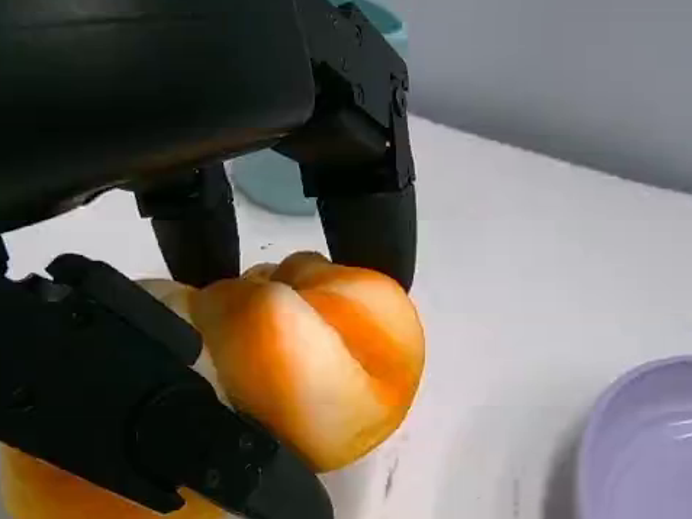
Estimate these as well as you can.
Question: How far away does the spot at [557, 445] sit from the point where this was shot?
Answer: 22.3 centimetres

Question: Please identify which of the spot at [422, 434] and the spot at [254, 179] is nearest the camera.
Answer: The spot at [422, 434]

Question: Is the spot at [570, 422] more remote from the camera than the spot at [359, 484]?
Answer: Yes

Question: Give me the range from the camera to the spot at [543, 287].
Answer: 30.3 centimetres

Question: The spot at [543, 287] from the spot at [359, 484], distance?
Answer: 16.1 centimetres

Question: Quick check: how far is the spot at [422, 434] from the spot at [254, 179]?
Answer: 15.5 centimetres

